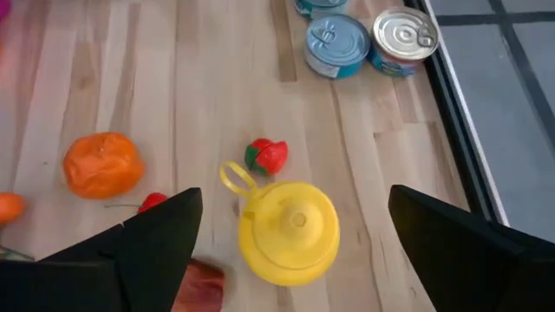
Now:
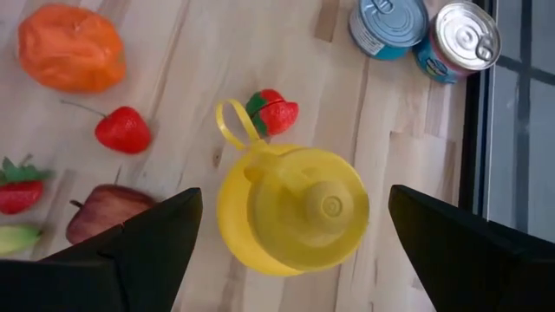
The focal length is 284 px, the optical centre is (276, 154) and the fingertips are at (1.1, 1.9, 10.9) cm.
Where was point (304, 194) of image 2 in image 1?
[280, 218]
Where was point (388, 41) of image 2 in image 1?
[341, 63]
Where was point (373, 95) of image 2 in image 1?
[347, 109]
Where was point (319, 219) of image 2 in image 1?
[293, 231]
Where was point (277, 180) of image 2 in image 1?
[264, 215]
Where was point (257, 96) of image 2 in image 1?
[250, 148]
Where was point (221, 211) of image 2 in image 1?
[244, 249]
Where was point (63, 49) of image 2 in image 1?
[96, 169]
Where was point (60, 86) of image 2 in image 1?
[101, 196]
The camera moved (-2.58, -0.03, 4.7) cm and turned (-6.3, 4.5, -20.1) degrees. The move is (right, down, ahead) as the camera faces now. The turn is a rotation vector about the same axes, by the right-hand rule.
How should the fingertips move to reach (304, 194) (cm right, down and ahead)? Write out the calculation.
Same point in image 1: (280, 218)
Lens distortion: small
Without the rotation = (280, 218) rotated by (6.3, -4.5, 20.1) degrees = (242, 180)
Disparity in x = 242 − 304 = -62 px
Pixels from centre = 242 − 276 = -34 px
Depth = (focal length × move right − pixels from centre × move ahead) ÷ disparity = (284 × (-2.58) − (-34) × 4.7) ÷ (-62) = (-732.72 − (-159.8)) ÷ (-62) = -572.92 ÷ (-62) = 9.2 cm
Right of the camera = (x − centre x) × depth ÷ focal length = (304 − 276) × 9.2 ÷ 284 = 0.9 cm
Down from the camera = (y − centre y) × depth ÷ focal length = (194 − 154) × 9.2 ÷ 284 = 1.3 cm
From the fingertips = (right, down, depth) − fingertips = (0.9, 1.3, 9.2) − (1.1, 1.9, 10.9) = (-0.2, -0.6, -1.7) cm
Between the fingers? maybe
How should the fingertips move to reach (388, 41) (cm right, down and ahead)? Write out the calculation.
Same point in image 1: (341, 63)
Lens distortion: small
Without the rotation = (341, 63) rotated by (6.3, -4.5, 20.1) degrees = (353, 55)
Disparity in x = 353 − 388 = -35 px
Pixels from centre = 353 − 276 = 77 px
Depth = (focal length × move right − pixels from centre × move ahead) ÷ disparity = (284 × (-2.58) − 77 × 4.7) ÷ (-35) = (-732.72 − 361.9) ÷ (-35) = -1094.62 ÷ (-35) = 31.3 cm
Right of the camera ≈ 12.6 cm
Down from the camera ≈ -12.6 cm
From the fingertips = (right, down, depth) − fingertips = (12.6, -12.6, 31.3) − (1.1, 1.9, 10.9) = (11.5, -14.5, 20.4) cm
Between the fingers? no
